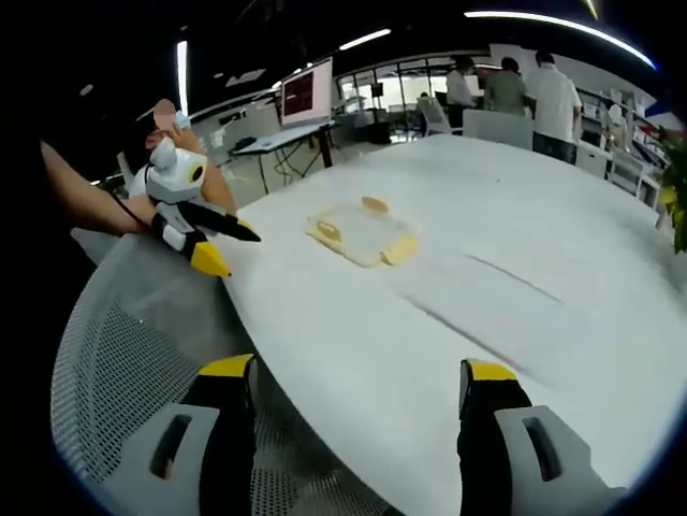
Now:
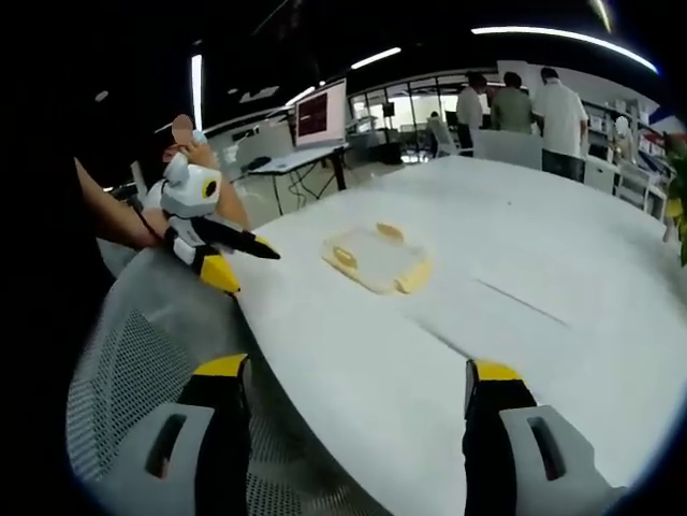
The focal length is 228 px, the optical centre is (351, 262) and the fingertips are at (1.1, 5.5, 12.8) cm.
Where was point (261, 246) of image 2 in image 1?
[243, 229]
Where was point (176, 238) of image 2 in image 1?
[165, 225]
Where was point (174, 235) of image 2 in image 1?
[163, 223]
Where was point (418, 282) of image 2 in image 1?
[403, 254]
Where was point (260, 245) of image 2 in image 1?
[242, 228]
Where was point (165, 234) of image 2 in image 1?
[153, 221]
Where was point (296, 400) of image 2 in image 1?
[283, 383]
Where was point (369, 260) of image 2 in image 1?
[354, 234]
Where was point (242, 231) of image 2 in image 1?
[225, 214]
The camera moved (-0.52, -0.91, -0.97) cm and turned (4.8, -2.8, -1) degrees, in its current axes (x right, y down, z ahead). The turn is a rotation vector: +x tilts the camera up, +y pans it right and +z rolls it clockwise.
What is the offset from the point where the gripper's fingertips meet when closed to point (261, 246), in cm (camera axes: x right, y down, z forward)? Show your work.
Match in image 1: (243, 229)
Lens distortion: small
Without the rotation = (243, 229) rotated by (-4.8, 2.8, 1) degrees = (258, 247)
Disparity in x = 258 - 261 = -3 px, too small to triangulate
Depth ≈ 31.2 cm
Right of the camera ≈ -13.1 cm
Down from the camera ≈ -2.2 cm
Offset = (right, down, depth) - fingertips = (-13.1, -2.2, 31.2) - (1.1, 5.5, 12.8) = (-14.2, -7.7, 18.4) cm
Would closing now pinch that exact spot? no
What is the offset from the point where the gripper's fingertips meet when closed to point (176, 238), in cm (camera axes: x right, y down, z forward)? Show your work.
Match in image 1: (165, 225)
Lens distortion: too large to triangulate
Depth ≈ 20.3 cm
Right of the camera ≈ -20.0 cm
Down from the camera ≈ -2.7 cm
Offset = (right, down, depth) - fingertips = (-20.0, -2.7, 20.3) - (1.1, 5.5, 12.8) = (-21.1, -8.2, 7.5) cm
Would closing now pinch that exact spot? no
